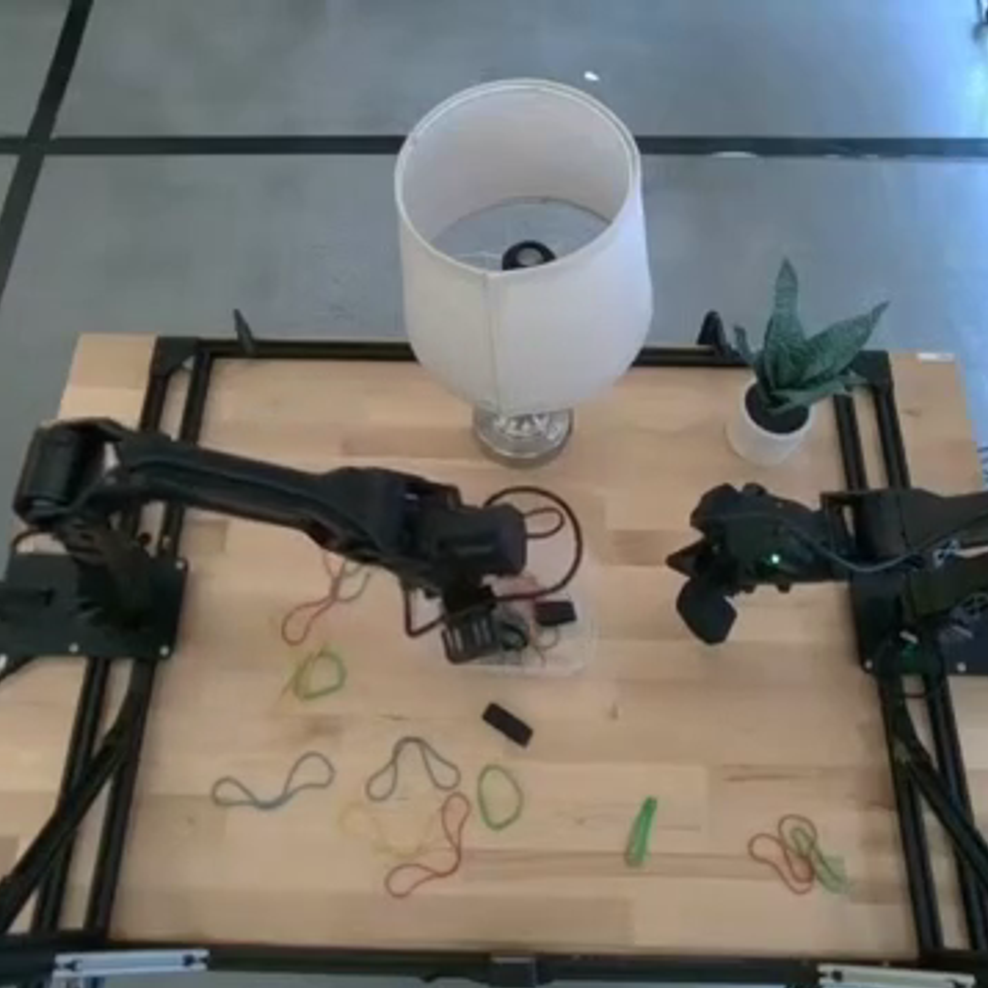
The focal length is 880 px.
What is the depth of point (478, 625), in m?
0.84
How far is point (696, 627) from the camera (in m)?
0.87
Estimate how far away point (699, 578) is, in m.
0.87
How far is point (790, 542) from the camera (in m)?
0.76
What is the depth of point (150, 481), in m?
0.66
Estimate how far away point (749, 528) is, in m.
0.79
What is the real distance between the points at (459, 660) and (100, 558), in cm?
35.0
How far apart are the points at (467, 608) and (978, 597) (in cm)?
51.4
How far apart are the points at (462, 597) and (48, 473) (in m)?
0.38
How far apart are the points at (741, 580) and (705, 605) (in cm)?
6.0
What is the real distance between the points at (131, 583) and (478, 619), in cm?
36.6
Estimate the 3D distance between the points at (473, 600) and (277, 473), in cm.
25.4
